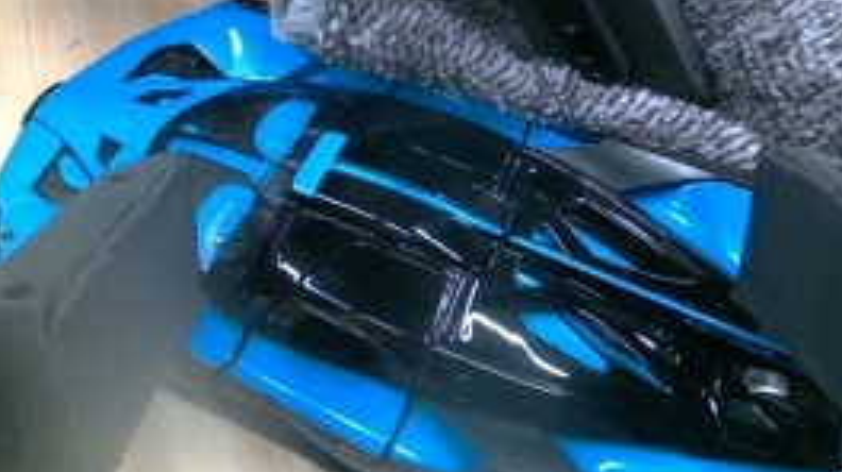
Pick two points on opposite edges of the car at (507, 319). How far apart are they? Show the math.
Real size ≈ 11.6 cm
Opposite edges: (16, 140), (840, 441)
Apparent size = √((840 - 16)² + (441 - 140)²) = 877 px
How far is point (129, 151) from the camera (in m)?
0.102
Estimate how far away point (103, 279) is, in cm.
6.6
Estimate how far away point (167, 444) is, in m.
0.112
